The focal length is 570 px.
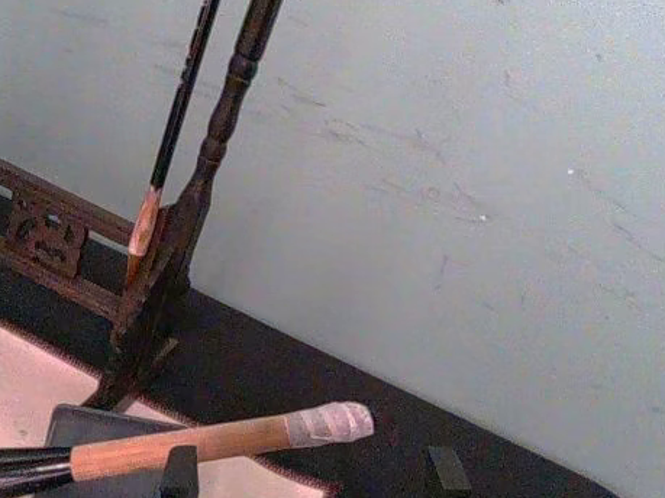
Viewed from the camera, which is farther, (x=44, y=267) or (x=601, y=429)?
(x=601, y=429)

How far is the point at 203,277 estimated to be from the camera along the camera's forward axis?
0.49 metres

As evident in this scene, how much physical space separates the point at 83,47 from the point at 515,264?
0.38 meters

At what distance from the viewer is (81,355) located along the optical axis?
1.149 ft

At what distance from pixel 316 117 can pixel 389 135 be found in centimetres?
5.5

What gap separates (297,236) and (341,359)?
0.368 feet

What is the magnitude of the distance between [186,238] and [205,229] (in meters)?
0.19

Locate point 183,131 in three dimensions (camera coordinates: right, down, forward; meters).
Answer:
(-0.119, -0.094, 0.453)

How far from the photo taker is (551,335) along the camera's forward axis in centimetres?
44.4

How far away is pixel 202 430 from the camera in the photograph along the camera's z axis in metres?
0.21

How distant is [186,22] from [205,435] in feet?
1.09

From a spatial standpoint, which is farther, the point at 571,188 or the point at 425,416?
the point at 425,416

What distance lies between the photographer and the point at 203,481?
29.9 centimetres

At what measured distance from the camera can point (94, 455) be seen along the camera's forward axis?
200 mm

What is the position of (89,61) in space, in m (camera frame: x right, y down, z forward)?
(-0.195, -0.151, 0.452)

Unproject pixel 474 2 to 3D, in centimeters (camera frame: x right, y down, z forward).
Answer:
(9.2, -16.0, 38.8)

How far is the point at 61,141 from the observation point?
0.48 metres

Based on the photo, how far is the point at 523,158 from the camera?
0.41 meters

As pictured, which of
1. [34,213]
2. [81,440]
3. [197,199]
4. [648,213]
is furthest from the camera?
[648,213]

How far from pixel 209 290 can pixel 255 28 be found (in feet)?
0.91

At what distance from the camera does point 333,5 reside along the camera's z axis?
0.40 m

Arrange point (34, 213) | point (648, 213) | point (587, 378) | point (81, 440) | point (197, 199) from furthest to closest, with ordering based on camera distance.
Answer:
point (587, 378), point (648, 213), point (34, 213), point (197, 199), point (81, 440)

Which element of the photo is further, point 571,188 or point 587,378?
point 587,378
